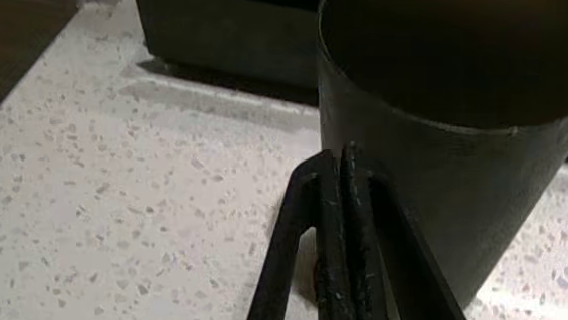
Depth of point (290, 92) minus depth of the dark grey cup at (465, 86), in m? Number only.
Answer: 0.110
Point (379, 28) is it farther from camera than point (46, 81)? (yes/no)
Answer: No
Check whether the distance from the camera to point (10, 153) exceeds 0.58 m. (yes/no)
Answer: No
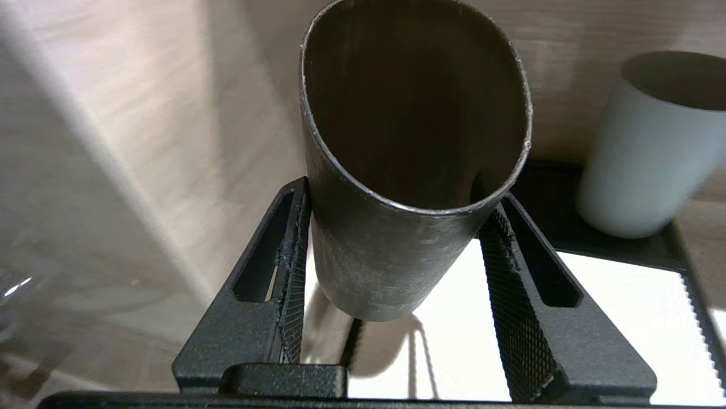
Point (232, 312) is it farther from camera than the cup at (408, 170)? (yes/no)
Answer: No
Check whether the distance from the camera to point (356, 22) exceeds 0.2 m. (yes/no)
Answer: No
